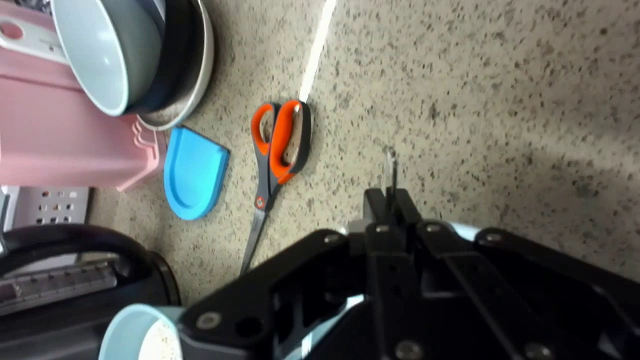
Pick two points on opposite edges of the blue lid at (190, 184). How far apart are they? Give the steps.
Real span ≈ 10.4 cm
Edge pixels: (182, 218), (202, 136)
Span in pixels = √((202 − 182)² + (218 − 136)²) = 84 px
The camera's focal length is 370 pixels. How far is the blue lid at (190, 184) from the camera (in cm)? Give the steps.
Depth = focal length × real span / span in pixels = 370 × 10.4 / 84 = 45.8 cm
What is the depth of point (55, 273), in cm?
39.6
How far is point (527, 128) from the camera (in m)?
0.24
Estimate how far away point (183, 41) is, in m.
0.39
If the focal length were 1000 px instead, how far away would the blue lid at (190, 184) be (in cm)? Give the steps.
Depth = focal length × real span / span in pixels = 1000 × 10.4 / 84 = 123.8 cm
